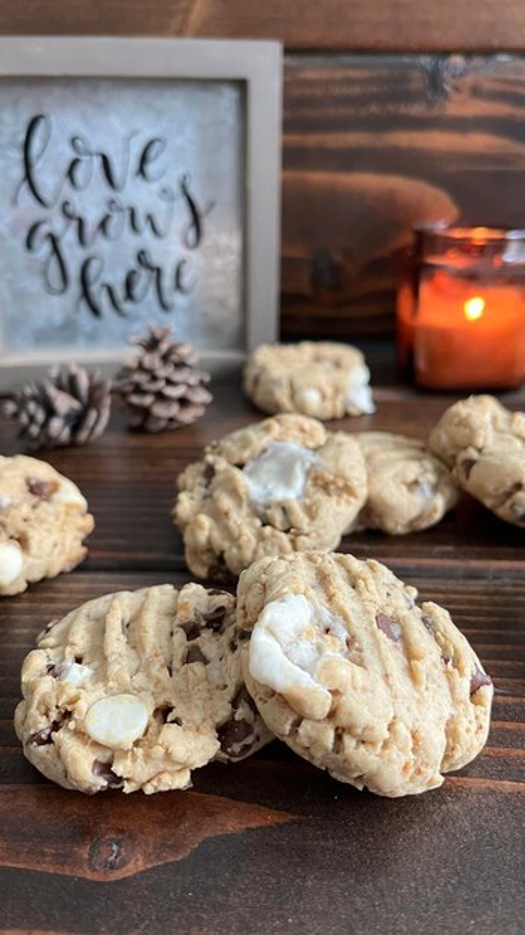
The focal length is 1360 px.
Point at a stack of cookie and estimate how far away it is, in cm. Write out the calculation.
Position in the image: (257, 683)
Edge pixels: (24, 692), (485, 674)
Span in pixels = √((485 − 24)² + (692 − 674)²) = 461 px
Physical span ≈ 12.3 cm
Depth = focal length × physical span ÷ span in pixels = 1360 × 12.3 ÷ 461 = 36.3 cm
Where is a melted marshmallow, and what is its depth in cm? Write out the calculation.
Position in the image: (296, 647)
Edge pixels: (297, 595), (305, 711)
Span in pixels = √((305 − 297)² + (711 − 595)²) = 116 px
Physical span ≈ 3.0 cm
Depth = focal length × physical span ÷ span in pixels = 1360 × 3.0 ÷ 116 = 35.2 cm
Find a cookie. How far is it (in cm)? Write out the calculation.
Position in the image: (137, 692)
Edge pixels: (18, 734), (239, 656)
Span in pixels = √((239 − 18)² + (734 − 656)²) = 234 px
Physical span ≈ 6.3 cm
Depth = focal length × physical span ÷ span in pixels = 1360 × 6.3 ÷ 234 = 36.6 cm
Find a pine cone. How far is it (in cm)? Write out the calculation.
Position in the image: (163, 384)
Edge pixels: (157, 327), (167, 427)
Span in pixels = √((167 − 157)² + (427 − 327)²) = 100 px
Physical span ≈ 4.4 cm
Depth = focal length × physical span ÷ span in pixels = 1360 × 4.4 ÷ 100 = 59.8 cm
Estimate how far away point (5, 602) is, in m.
0.450
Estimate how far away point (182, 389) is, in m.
0.603
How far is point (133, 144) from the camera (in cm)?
62.3
